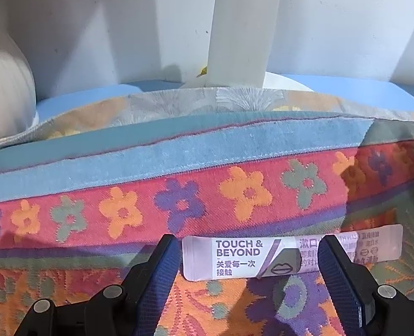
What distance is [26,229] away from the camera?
0.467 feet

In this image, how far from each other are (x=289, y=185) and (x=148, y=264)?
0.311 ft

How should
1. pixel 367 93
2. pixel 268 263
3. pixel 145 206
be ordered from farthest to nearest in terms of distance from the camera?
pixel 367 93
pixel 145 206
pixel 268 263

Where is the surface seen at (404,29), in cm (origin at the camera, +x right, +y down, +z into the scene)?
(24.9, -18.8, 23.0)

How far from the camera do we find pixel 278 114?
178 mm

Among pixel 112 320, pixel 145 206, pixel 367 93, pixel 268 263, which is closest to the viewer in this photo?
pixel 112 320

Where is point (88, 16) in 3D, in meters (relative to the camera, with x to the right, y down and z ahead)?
(-0.115, -0.140, 0.194)

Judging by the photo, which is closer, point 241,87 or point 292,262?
point 292,262

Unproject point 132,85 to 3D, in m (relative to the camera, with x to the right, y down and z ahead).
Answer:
(-0.082, -0.087, 0.261)

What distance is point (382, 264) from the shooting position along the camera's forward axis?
0.130 m

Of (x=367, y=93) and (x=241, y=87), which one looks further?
(x=367, y=93)

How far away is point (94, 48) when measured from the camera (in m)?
0.222

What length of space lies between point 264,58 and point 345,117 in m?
0.079

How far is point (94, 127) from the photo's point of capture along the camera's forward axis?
18.2 cm

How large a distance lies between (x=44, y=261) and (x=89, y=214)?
44 millimetres

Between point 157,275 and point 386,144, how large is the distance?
198mm

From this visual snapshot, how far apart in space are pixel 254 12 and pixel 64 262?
0.653ft

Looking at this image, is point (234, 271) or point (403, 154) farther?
point (403, 154)

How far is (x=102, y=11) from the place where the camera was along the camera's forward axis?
0.638ft

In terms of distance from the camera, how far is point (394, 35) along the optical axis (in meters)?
0.239

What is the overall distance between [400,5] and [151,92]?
0.307 m

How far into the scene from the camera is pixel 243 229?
14.0 cm

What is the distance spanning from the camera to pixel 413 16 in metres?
0.211
